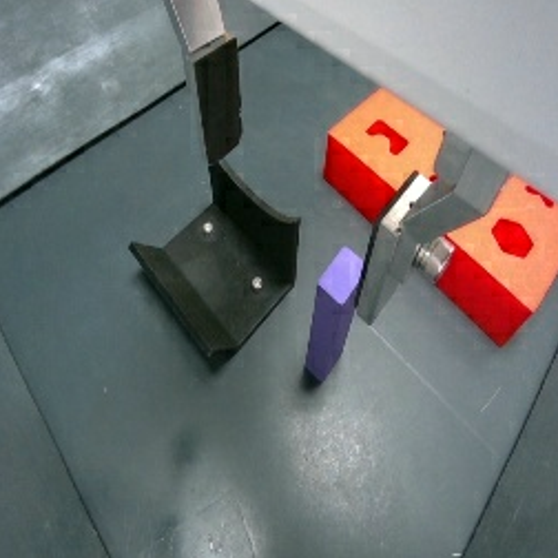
Operator: So is the spot at column 492, row 366 further from the camera than 17cm, would you say? Return a boolean.
Robot: True
Operator: So is the spot at column 149, row 463 further from the camera than 50cm, would you say? Return a boolean.
Robot: False
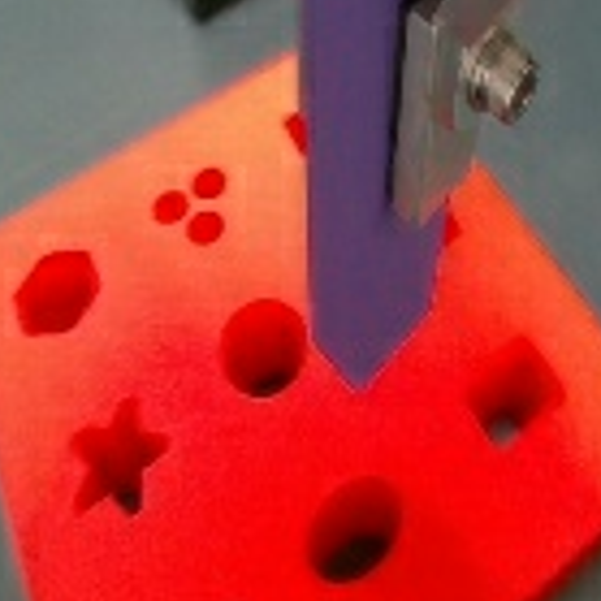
Operator: So is the spot at column 244, row 252 further from the camera than 70cm, would you say? Return a boolean.
Robot: False
Operator: So is the spot at column 97, row 382 further from the camera than 40cm, would you say? Return a boolean.
Robot: False
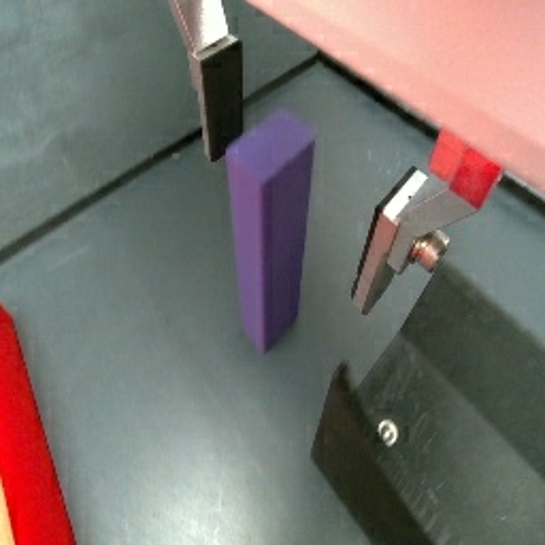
Operator: So is the spot at column 305, row 337 further from the camera than 30cm, would you say? Return a boolean.
Robot: False
Operator: So is the spot at column 196, row 360 further from the camera than 47cm, would you say? Return a boolean.
Robot: False
